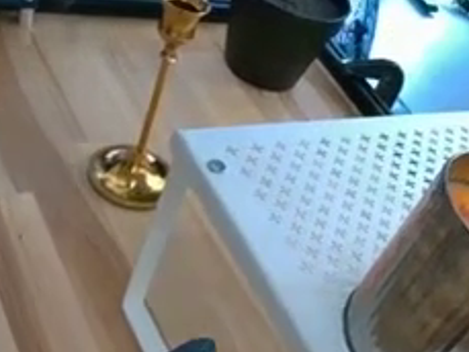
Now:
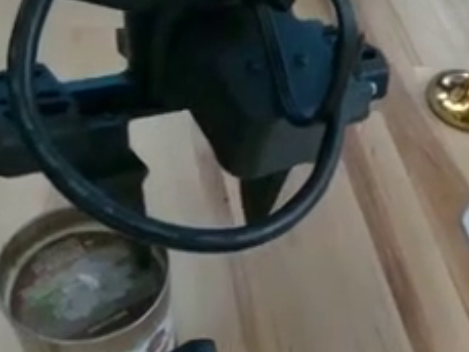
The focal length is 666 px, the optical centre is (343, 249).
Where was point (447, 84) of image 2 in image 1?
[109, 162]
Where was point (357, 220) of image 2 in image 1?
out of view
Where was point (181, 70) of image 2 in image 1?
moved
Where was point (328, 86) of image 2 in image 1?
moved
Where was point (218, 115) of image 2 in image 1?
moved
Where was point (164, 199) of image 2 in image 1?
out of view
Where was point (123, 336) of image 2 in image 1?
out of view
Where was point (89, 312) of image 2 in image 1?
out of view
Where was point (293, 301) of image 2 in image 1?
out of view
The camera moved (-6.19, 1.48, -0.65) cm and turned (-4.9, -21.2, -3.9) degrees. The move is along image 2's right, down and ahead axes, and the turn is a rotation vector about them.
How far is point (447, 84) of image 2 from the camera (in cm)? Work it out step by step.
Same point in image 1: (109, 162)
Lens distortion: small
Without the rotation = (109, 162) rotated by (4.9, 21.2, 3.9) degrees = (371, 102)
Parallax in x = 371 − 447 = -76 px
Pixels from centre = 371 − 343 = 28 px
Depth = (focal length × move right − pixels from centre × move ahead) ÷ parallax = (666 × (-6.19) − 28 × (-0.65)) ÷ (-76) = (-4122.54 − (-18.2)) ÷ (-76) = -4104.34 ÷ (-76) = 54.0 cm
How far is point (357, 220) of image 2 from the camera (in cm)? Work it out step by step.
Same point in image 1: out of view, so can't triangulate
Depth by eye ≈ 45.9 cm
